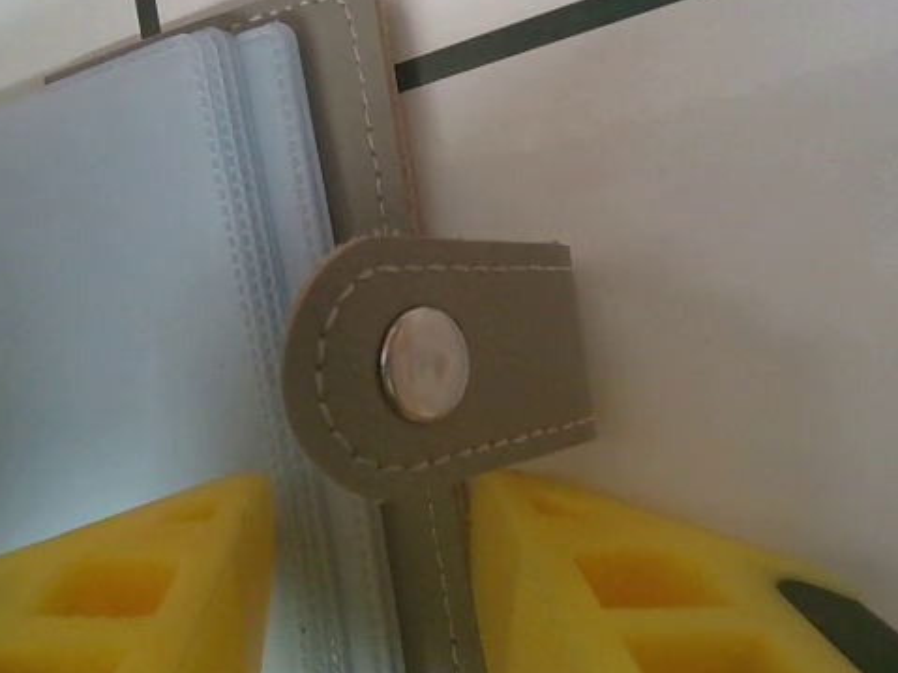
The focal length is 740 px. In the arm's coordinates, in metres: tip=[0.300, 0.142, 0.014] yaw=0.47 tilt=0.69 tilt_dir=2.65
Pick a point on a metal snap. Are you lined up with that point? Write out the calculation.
Metal snap: pixel (424, 362)
Spot straight below the gripper: (375, 509)
Error right in the image ~ 0.018 m
Error up in the image ~ 0.021 m
Image right, in the arm's axes = (cos(yaw), sin(yaw)) = (cos(0.47), sin(0.47)) = (0.892, 0.453)
Image up, in the arm's axes = (-sin(yaw), cos(yaw)) = (-0.453, 0.892)
Move = error right * image right + error up * image up = 0.018 * (0.892, 0.453) + 0.021 * (-0.453, 0.892) = (0.007, 0.027) m
Target = tip + move = (0.300, 0.142) + (0.007, 0.027) = (0.307, 0.169) m
Distance to move = sqrt(0.007**2 + 0.027**2) = 0.028 m
Lined up (within 0.02 m)? 0.028 >= 0.02, so no
